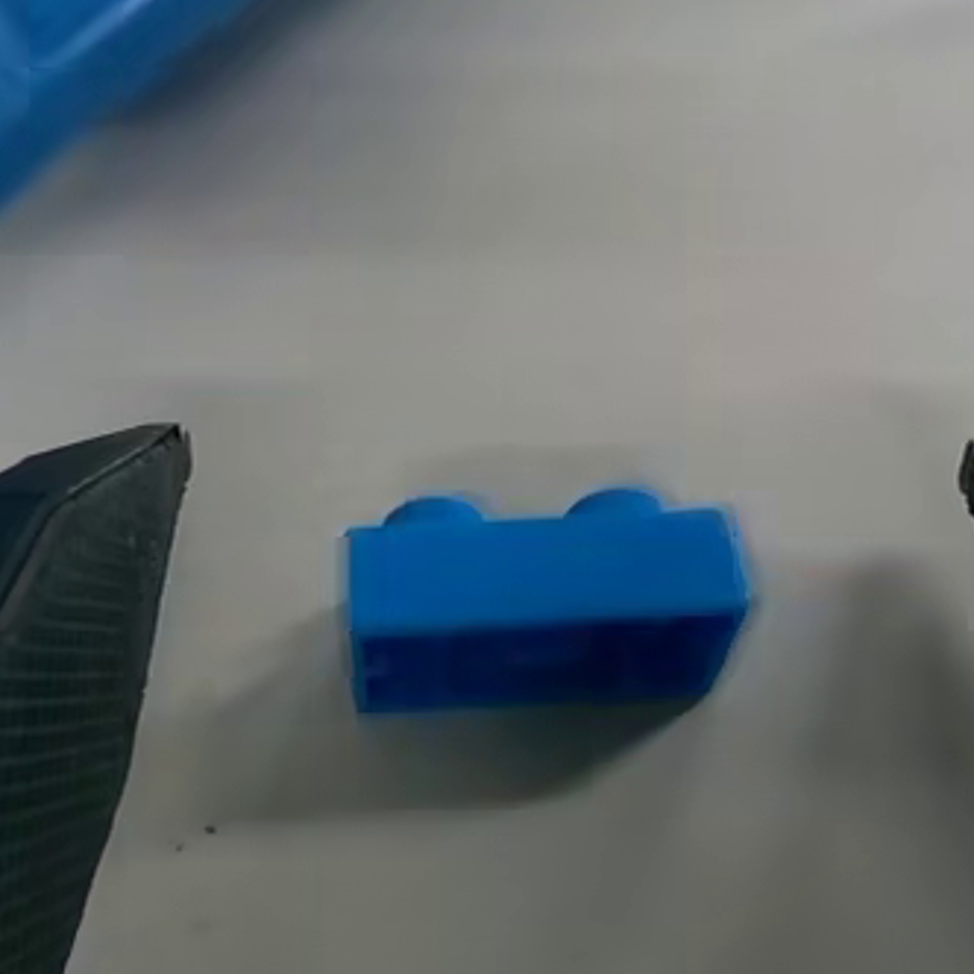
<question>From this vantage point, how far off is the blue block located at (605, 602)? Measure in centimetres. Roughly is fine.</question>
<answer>9</answer>
